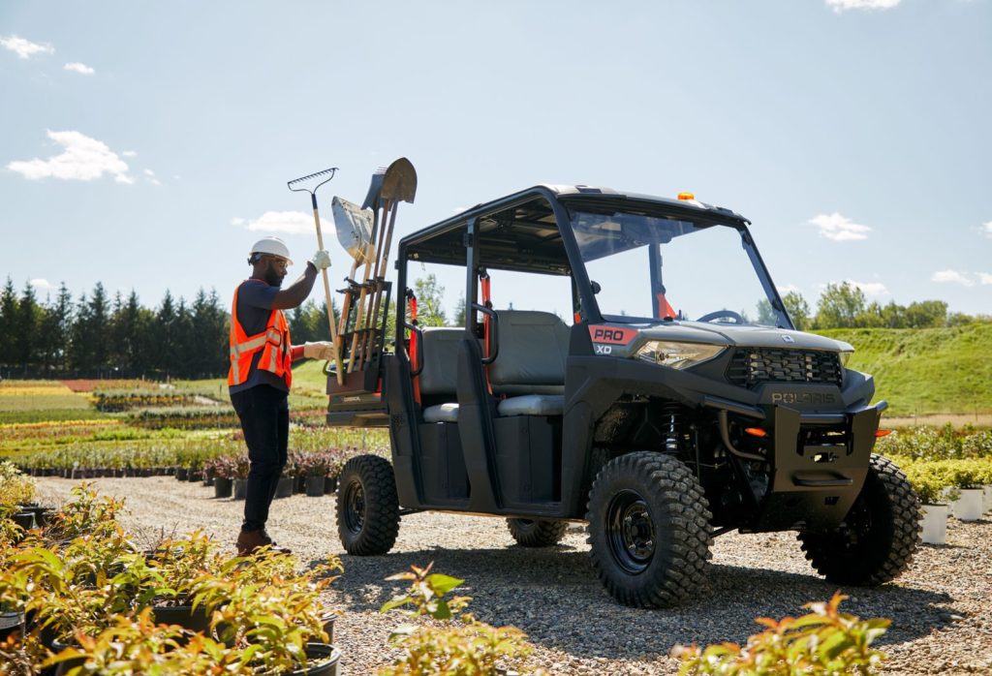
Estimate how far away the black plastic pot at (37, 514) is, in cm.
630.5
